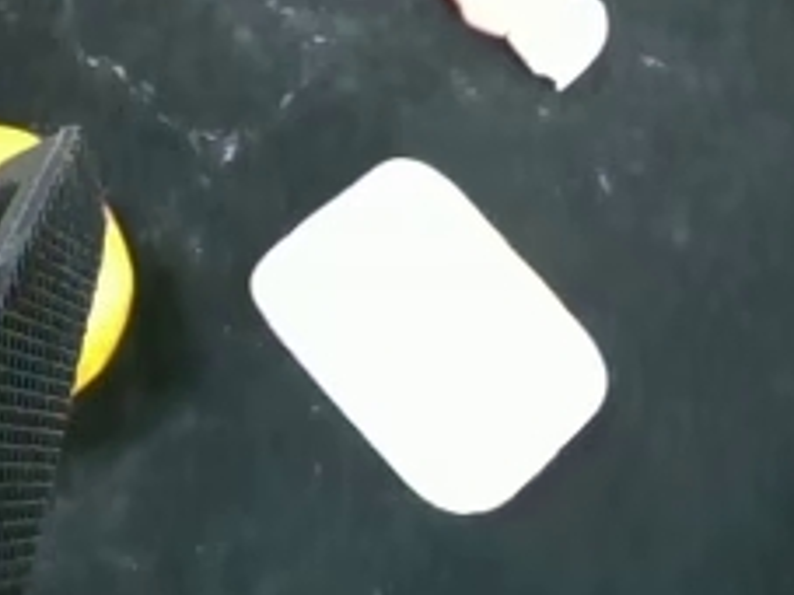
(1) Teleop here, how wide is the white soap bar seen at (414, 313) so I can set the jaws (mm)?
Solution: The real width of the white soap bar seen at (414, 313) is roughly 87 mm.
(2) What is the distance between the camera and the white soap bar seen at (414, 313) (mm)?
Solution: From the lens, the white soap bar seen at (414, 313) is about 294 mm away.
